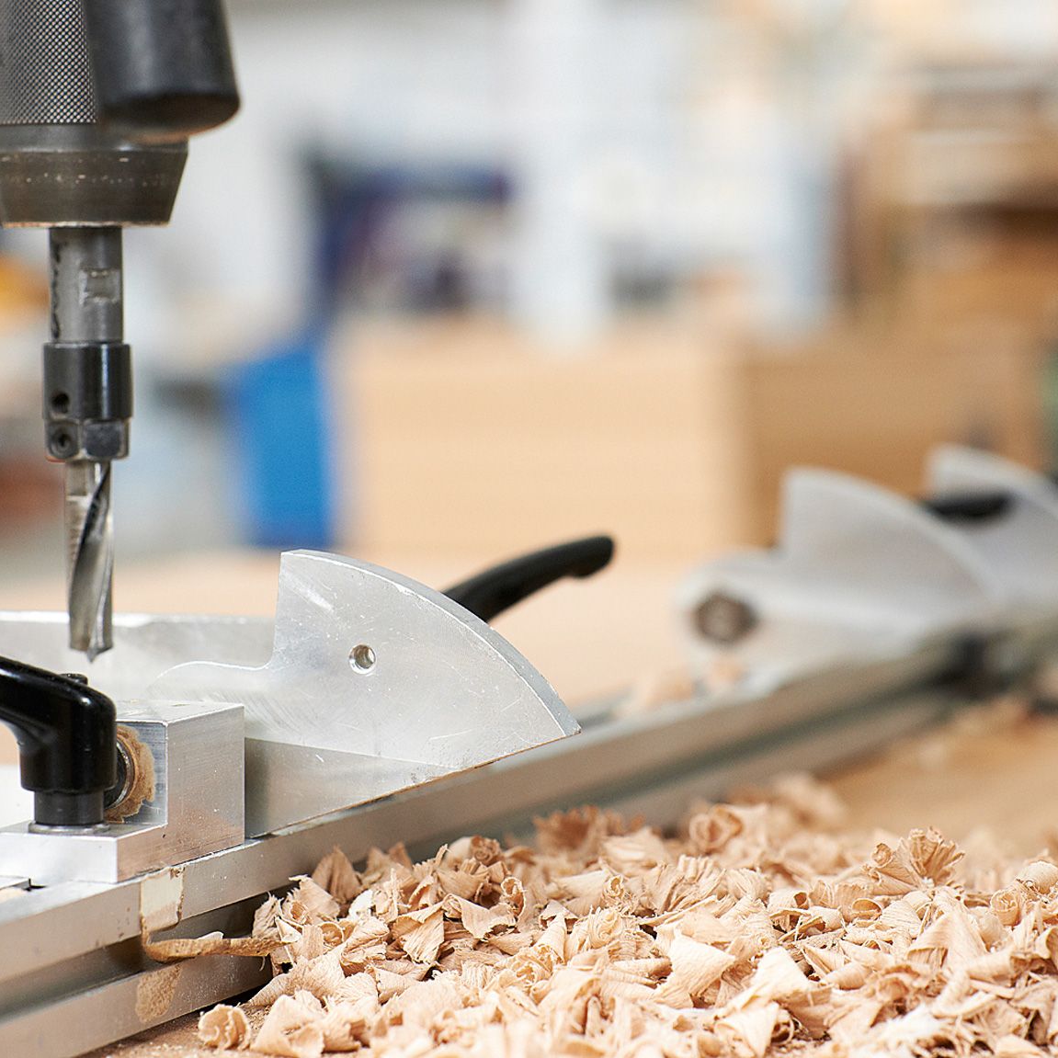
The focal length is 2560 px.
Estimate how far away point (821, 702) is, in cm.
67.1
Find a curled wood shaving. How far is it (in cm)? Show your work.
Position in the image: (207, 947)
Edge pixels: (142, 949), (278, 945)
Apparent size = √((278 − 142)² + (949 − 945)²) = 136 px
Real size ≈ 2.3 cm
Distance from the camera = focal length × real size / apparent size = 2560 × 2.3 / 136 = 43.3 cm
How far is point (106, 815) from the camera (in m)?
0.432
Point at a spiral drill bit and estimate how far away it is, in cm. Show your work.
Position in the image: (85, 418)
Edge pixels: (85, 227), (89, 659)
Apparent size = √((89 − 85)² + (659 − 227)²) = 432 px
Real size ≈ 7.6 cm
Distance from the camera = focal length × real size / apparent size = 2560 × 7.6 / 432 = 45.0 cm
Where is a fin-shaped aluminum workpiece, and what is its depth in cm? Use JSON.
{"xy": [328, 683], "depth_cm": 45.4}
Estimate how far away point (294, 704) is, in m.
0.456
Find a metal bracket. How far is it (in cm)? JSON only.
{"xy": [162, 818], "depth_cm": 43.1}
